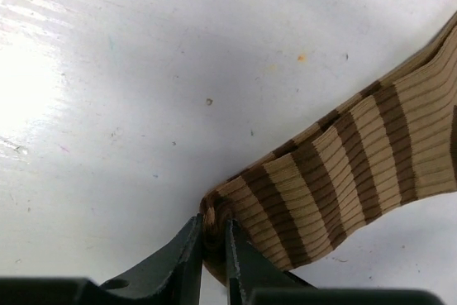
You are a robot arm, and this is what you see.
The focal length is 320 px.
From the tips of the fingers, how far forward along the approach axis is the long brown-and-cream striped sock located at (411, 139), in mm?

46 mm

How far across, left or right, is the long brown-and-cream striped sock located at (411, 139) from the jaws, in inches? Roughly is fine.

right 4 in

